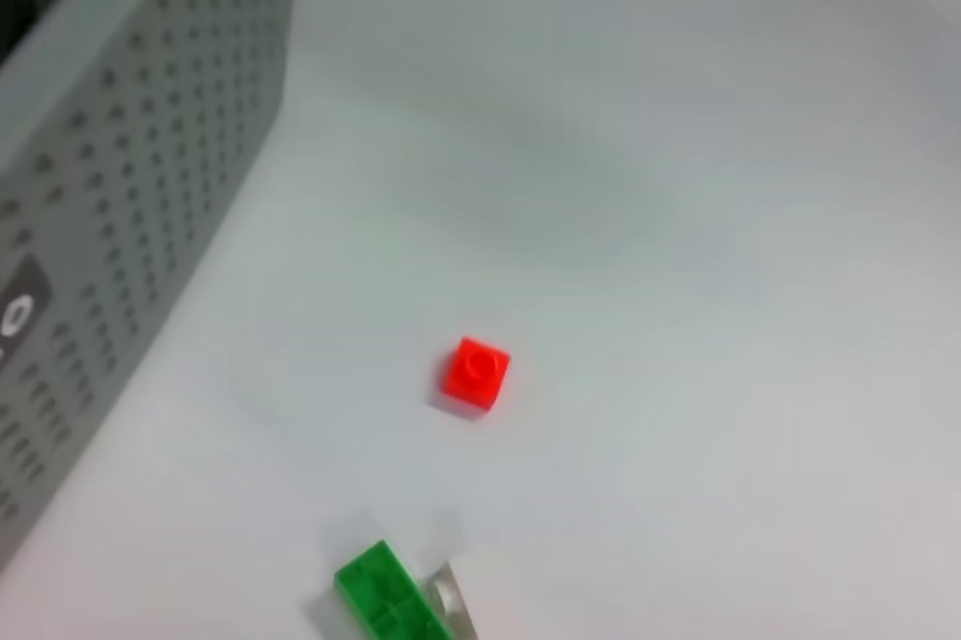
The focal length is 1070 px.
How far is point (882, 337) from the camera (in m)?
0.337
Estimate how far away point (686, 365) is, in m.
0.325
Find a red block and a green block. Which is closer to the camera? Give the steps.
Red block: pixel (474, 372), depth ~ 30.5 cm
Green block: pixel (395, 598), depth ~ 27.4 cm
Compare the depths: 27.4 < 30.5
Closer to the camera: green block
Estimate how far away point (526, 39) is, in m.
0.376
